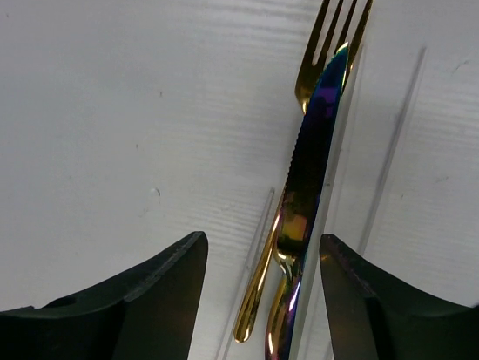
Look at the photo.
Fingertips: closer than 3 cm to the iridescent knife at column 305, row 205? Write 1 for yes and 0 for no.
0
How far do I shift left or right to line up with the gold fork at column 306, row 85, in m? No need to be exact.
Probably 0.02 m to the right.
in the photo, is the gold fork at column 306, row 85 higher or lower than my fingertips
The gold fork at column 306, row 85 is higher in the photo.
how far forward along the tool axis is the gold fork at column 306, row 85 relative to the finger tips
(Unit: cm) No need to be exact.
Approximately 6 cm.
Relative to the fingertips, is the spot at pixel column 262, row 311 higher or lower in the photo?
The spot at pixel column 262, row 311 is lower in the photo.
